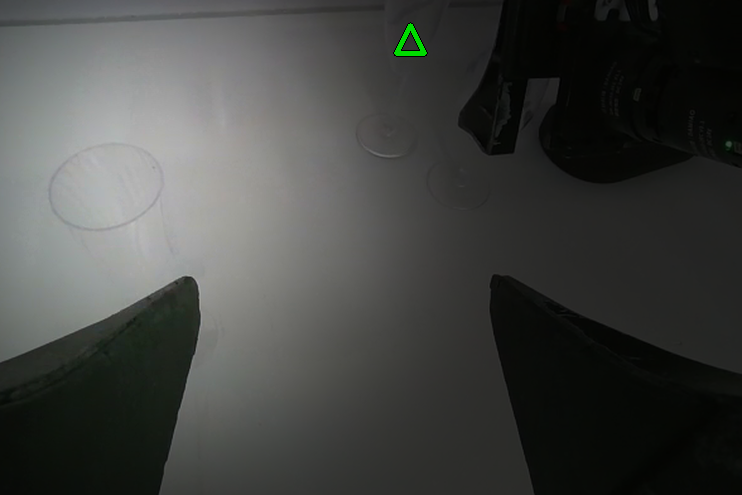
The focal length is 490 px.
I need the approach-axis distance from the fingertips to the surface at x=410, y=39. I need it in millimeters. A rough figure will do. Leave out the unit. 320
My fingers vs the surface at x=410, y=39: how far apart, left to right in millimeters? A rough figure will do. 57 right
